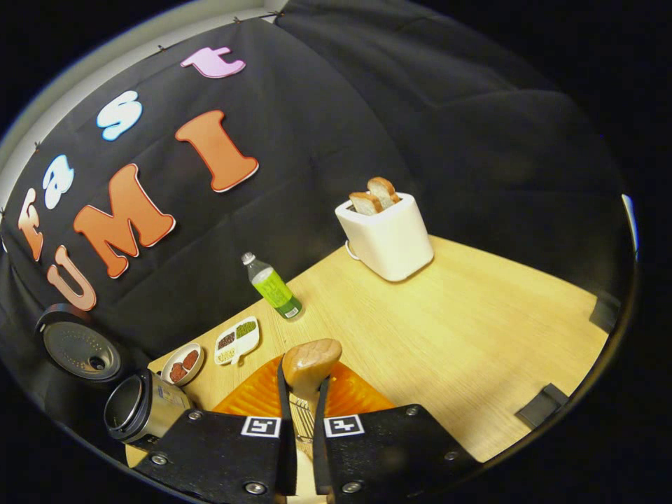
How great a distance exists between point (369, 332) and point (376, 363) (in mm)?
77

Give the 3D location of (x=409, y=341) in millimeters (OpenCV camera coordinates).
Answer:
(121, 158, 318)

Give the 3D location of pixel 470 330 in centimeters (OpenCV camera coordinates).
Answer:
(20.9, 12.9, 27.6)

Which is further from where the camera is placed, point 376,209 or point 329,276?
point 329,276

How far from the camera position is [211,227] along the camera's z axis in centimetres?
62.1

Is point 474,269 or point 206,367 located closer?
point 474,269

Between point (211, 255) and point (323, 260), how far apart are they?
0.372 metres

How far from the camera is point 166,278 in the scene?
0.596 metres

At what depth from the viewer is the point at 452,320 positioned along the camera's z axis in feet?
1.022

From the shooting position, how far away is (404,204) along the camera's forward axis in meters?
0.387

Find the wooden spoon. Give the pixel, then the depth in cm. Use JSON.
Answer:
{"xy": [308, 364], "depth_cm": 10.0}

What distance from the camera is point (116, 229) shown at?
1.542 ft

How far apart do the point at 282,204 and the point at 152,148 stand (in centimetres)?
50.3

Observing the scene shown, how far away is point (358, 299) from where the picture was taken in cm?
47.8

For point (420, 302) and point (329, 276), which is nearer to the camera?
point (420, 302)

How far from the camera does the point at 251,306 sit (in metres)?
0.678

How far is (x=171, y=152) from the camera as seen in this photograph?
49.9cm

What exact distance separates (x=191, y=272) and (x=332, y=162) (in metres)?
0.636

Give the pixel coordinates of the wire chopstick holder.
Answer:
(303, 418)
